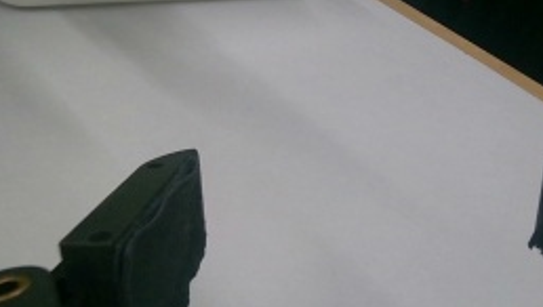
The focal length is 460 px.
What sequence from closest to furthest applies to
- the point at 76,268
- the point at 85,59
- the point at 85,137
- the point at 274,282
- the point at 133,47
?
the point at 76,268 < the point at 274,282 < the point at 85,137 < the point at 85,59 < the point at 133,47

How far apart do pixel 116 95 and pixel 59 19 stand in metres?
0.088

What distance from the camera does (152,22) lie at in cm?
33.9

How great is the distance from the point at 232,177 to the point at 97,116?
77mm

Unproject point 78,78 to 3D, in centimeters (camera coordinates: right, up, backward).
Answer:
(-10.6, 4.2, -26.9)

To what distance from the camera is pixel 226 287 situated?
7.30 inches

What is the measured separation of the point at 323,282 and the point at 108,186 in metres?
0.104

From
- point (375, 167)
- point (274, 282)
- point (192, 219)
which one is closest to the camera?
point (192, 219)

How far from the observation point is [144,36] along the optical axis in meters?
0.320

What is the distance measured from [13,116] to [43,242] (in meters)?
0.081

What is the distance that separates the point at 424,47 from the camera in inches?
16.74

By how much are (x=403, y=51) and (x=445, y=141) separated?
0.432ft

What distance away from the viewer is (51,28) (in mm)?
303

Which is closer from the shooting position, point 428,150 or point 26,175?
point 26,175

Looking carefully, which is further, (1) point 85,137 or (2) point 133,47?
(2) point 133,47

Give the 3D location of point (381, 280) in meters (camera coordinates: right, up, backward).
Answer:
(0.050, -0.057, -0.202)

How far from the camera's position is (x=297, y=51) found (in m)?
0.355

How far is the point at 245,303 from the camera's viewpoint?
0.594ft

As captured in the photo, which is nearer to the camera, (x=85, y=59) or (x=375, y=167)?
(x=375, y=167)

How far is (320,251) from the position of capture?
0.681ft

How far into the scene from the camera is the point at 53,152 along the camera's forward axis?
22.2 cm

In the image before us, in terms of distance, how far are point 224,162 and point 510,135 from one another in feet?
0.742

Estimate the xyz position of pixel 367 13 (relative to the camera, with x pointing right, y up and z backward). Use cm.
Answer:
(9.8, 14.3, -45.7)
